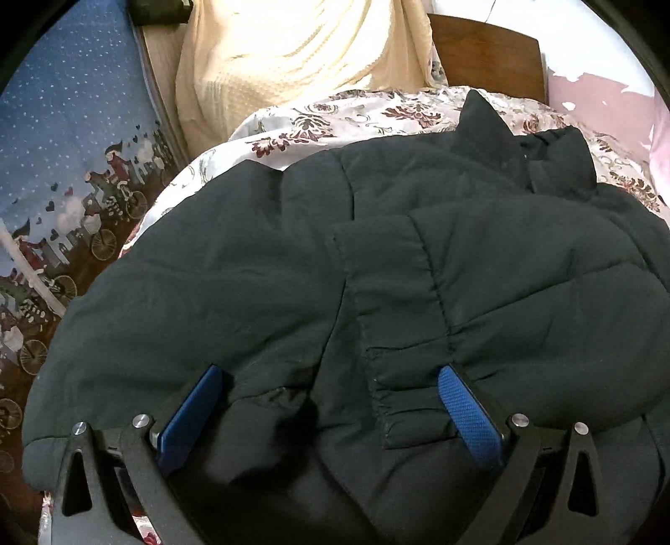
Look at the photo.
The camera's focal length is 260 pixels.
[request] Estimate how far from the lens pixel <398, 260> is.
[reply] About 105 millimeters
[request] Estimate how far from the lens pixel <190, 297> is.
[reply] About 114 millimeters
[request] Estimate how far from the lens pixel <195, 205> is.
[reply] About 157 millimeters
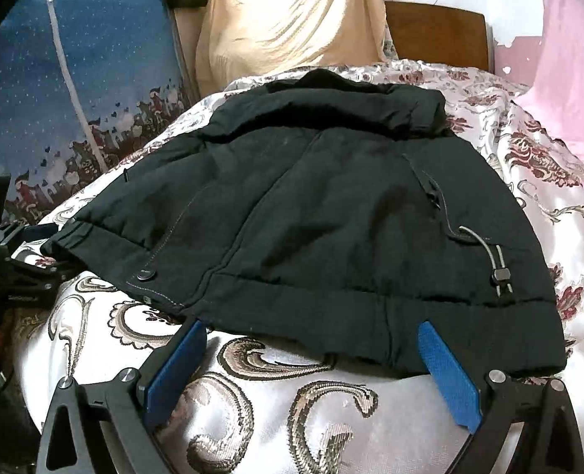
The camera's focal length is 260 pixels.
[request] Estimate how far from the lens pixel <354, 374> is.
[reply] About 105 millimeters
[request] Estimate how far from the lens pixel <276, 318> is.
[reply] About 130 millimeters
[request] Estimate how far from the lens pixel <176, 129> is.
[reply] About 585 millimeters
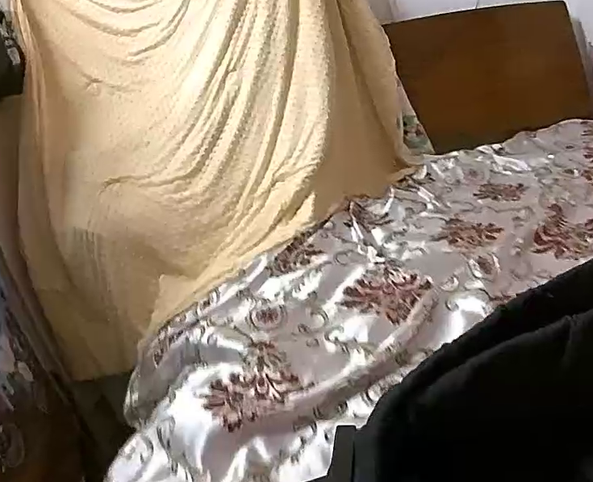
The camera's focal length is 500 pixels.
[request] Estimate how far from the lens pixel <334, 70> is.
[reply] About 1408 millimeters
[request] Estimate how far from the lens pixel <420, 281> is.
[reply] About 774 millimeters
[request] Estimate how far from the lens pixel <2, 204> is.
[reply] About 1200 millimeters
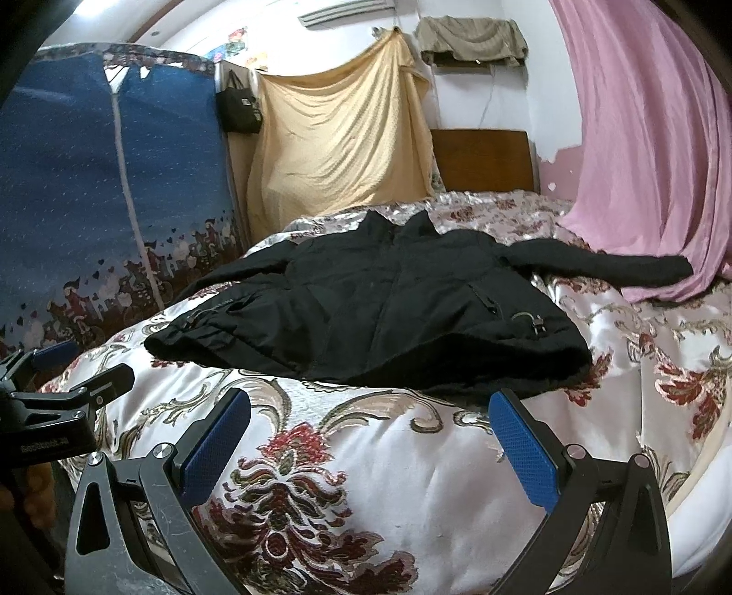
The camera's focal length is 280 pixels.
[request] Estimate how far from the lens pixel <481, 317> is.
[reply] About 267 millimeters
[request] Estimate how far from the lens pixel <374, 529> is.
[reply] About 92 millimeters
[request] Estimate how far from the lens pixel <395, 259> is.
[reply] About 552 millimeters
